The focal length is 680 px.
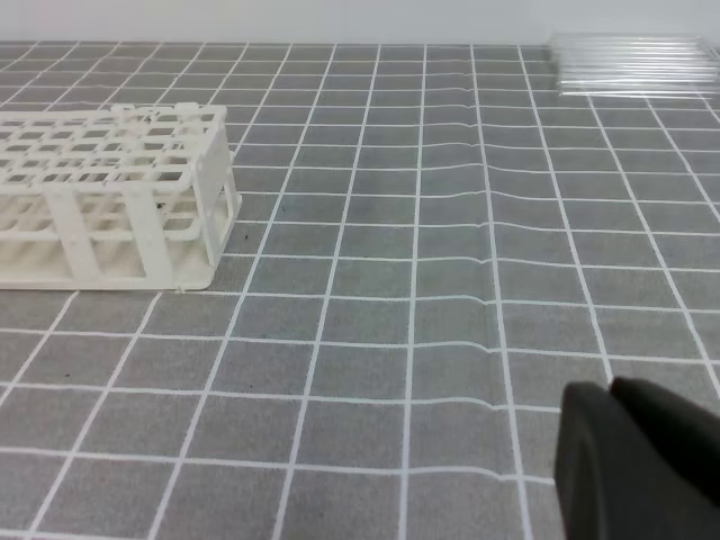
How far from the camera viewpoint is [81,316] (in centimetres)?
37.0

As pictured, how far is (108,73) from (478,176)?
15.85 inches

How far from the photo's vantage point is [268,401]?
0.316 meters

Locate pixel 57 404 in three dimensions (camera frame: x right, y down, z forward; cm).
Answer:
(-13.4, 5.3, 31.9)

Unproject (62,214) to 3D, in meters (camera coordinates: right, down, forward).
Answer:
(-0.149, -0.039, 0.361)

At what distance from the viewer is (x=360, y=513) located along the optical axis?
0.267 meters

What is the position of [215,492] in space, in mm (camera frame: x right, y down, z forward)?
(-53, 82, 277)

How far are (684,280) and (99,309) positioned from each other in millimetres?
321

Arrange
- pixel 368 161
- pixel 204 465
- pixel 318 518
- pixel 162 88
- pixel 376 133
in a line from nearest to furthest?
pixel 318 518, pixel 204 465, pixel 368 161, pixel 376 133, pixel 162 88

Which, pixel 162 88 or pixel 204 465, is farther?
pixel 162 88

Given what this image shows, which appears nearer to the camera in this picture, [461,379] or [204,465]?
[204,465]

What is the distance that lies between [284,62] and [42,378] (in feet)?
1.500

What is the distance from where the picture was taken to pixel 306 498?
0.273 m

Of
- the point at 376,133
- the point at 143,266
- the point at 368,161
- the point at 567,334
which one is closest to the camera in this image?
the point at 567,334

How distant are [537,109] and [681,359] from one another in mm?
306

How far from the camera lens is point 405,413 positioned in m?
0.307

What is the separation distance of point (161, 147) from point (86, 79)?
32.5 cm

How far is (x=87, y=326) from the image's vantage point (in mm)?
363

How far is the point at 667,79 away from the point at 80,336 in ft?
1.782

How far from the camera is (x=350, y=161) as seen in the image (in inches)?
20.07

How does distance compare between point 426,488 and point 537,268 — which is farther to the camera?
point 537,268

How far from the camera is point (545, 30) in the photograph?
0.714m

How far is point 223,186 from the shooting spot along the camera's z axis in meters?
0.409
